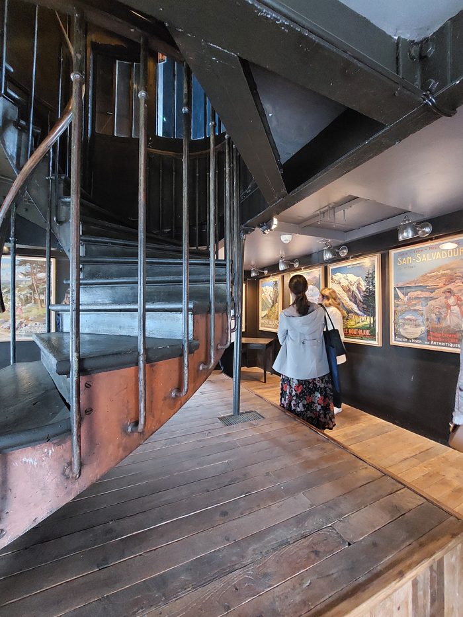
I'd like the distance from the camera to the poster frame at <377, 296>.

12.5 ft

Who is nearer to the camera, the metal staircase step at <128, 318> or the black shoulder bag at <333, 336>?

The metal staircase step

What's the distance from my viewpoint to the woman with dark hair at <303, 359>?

9.8 ft

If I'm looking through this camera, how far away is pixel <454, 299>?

10.0 ft

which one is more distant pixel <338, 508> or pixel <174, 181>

Pixel <174, 181>

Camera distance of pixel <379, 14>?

4.3 ft

